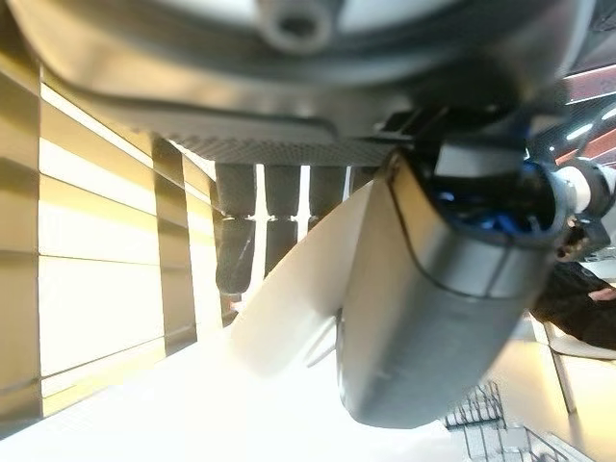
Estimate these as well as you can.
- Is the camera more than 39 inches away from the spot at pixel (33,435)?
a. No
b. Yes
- a.
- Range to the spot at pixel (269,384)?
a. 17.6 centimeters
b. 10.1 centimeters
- b.
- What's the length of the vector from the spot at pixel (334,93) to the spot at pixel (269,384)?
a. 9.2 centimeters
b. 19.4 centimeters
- a.
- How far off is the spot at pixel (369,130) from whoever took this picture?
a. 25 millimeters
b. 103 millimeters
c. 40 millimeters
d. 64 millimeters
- d.
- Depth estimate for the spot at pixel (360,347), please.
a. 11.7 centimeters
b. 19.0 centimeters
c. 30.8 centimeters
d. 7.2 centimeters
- d.
